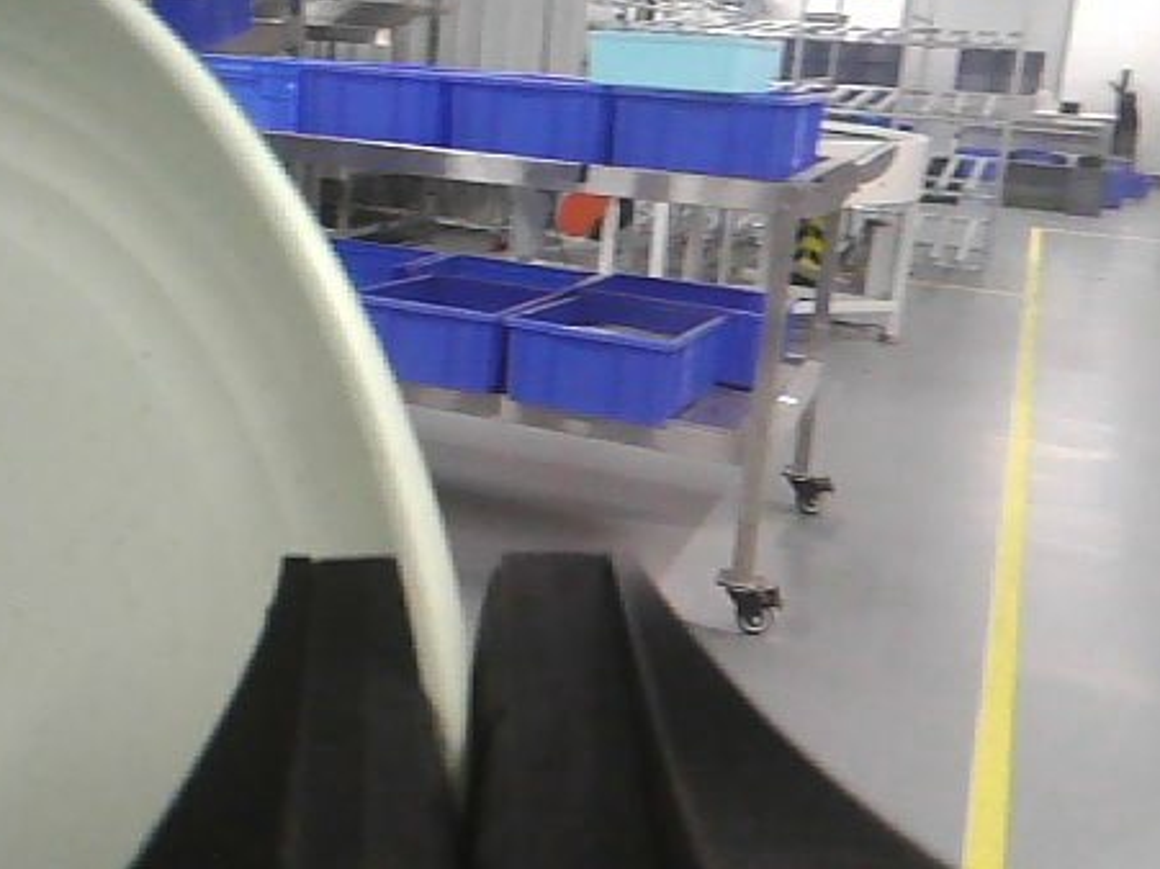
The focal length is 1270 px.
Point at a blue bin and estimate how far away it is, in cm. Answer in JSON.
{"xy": [595, 353], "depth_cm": 221.2}
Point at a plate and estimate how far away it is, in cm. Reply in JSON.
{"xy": [11, 371], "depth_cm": 16.2}
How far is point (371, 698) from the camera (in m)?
0.092
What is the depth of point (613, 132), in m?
2.180
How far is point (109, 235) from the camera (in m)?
0.155
